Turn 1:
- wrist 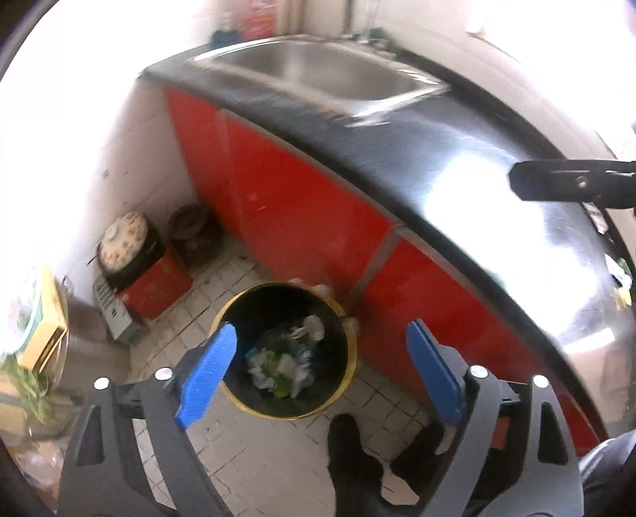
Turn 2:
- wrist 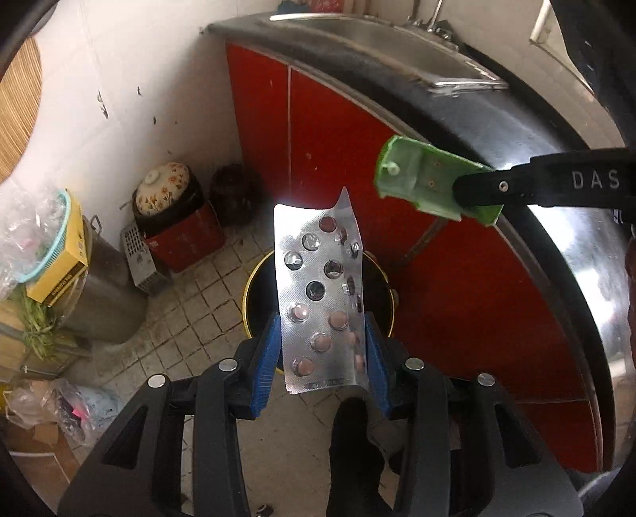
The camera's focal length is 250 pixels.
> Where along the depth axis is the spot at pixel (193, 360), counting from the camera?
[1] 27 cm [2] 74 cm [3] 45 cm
2
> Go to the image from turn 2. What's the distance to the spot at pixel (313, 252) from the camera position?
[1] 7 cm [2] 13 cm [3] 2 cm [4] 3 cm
2
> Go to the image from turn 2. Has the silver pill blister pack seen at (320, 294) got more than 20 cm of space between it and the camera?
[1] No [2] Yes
1
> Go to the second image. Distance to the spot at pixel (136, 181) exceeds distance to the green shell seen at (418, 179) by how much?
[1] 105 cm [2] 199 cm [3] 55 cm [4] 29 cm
3
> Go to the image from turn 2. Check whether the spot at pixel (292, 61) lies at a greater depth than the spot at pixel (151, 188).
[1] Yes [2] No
2
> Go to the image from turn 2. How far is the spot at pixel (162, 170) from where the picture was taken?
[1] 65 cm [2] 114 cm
1
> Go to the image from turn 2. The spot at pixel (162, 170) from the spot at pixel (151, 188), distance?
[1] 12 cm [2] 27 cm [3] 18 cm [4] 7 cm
4
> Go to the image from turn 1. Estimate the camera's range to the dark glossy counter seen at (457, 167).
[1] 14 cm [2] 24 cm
2
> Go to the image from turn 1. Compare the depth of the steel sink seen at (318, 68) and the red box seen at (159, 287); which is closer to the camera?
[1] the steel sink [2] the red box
1
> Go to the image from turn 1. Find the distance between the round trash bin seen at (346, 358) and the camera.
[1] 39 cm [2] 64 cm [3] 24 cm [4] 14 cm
1
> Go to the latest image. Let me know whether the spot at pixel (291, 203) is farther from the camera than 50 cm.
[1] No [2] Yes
2
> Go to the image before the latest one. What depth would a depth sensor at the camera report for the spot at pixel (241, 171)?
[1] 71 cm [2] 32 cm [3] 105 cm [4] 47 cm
4
